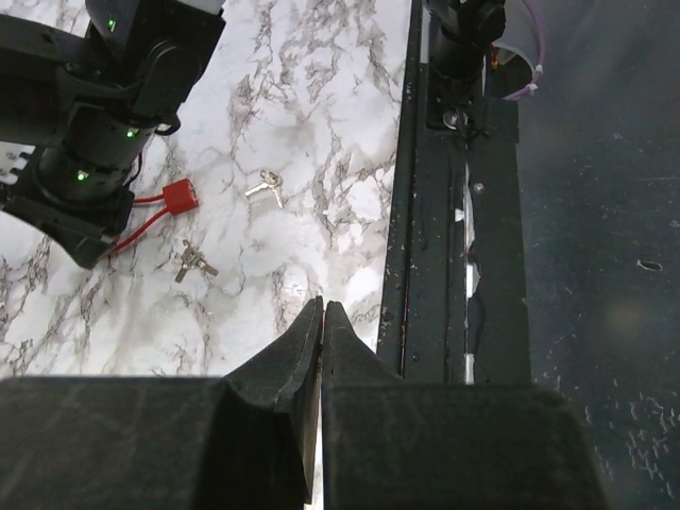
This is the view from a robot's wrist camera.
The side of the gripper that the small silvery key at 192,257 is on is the left.
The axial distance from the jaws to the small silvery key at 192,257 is 21.2 centimetres.
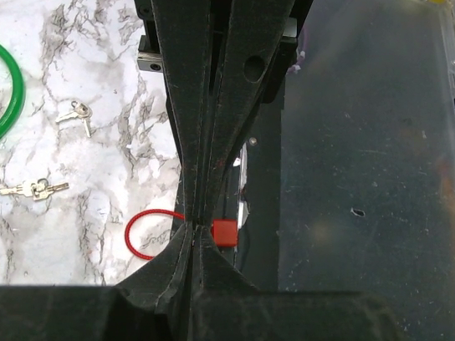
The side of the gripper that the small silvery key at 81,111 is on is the left.
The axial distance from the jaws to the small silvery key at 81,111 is 27.3 centimetres.
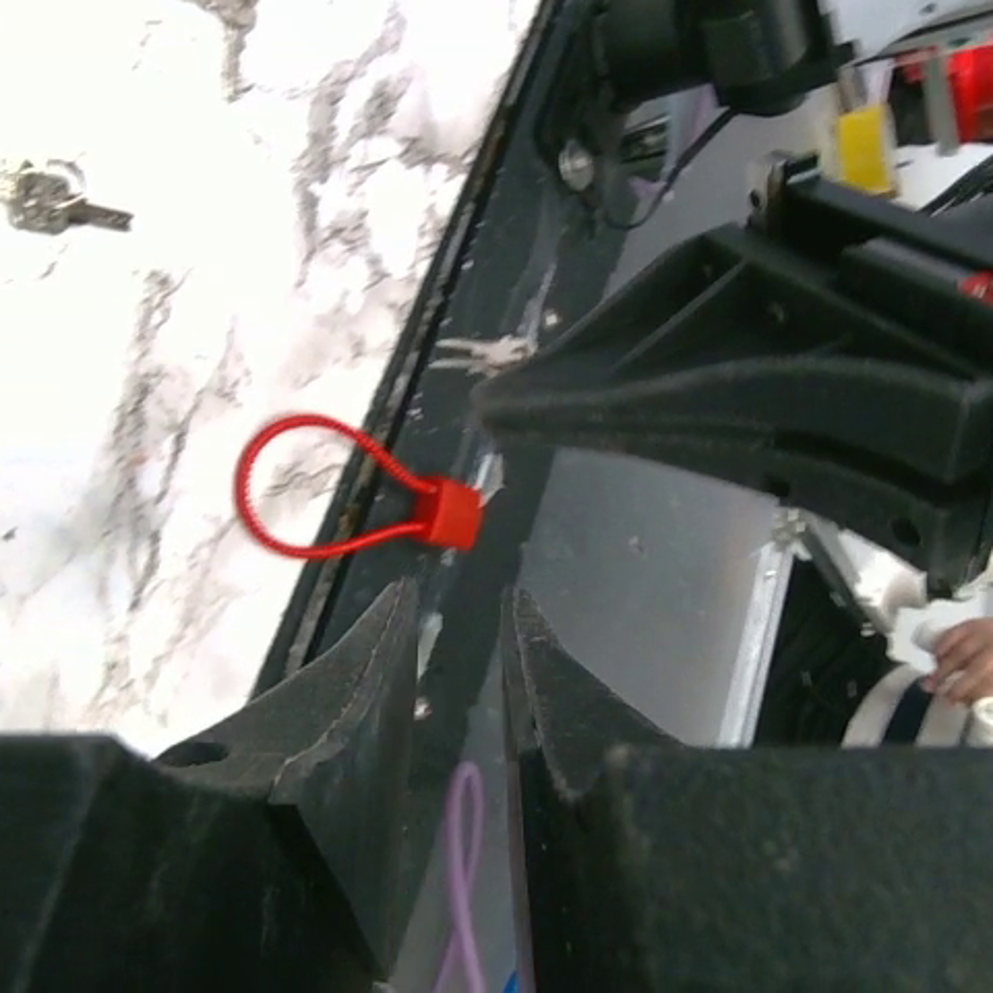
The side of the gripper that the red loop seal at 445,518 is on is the left.
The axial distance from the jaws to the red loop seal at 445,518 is 17.7 centimetres.
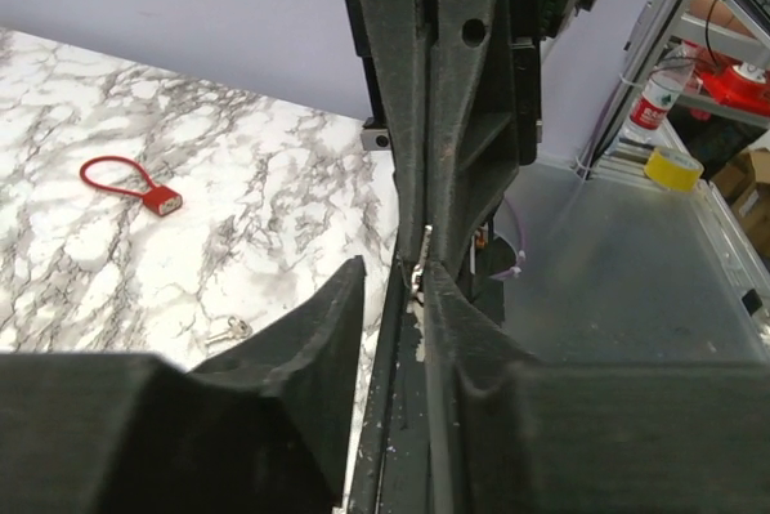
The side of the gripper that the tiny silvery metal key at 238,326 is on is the left.
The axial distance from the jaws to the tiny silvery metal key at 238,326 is 16.0 centimetres.
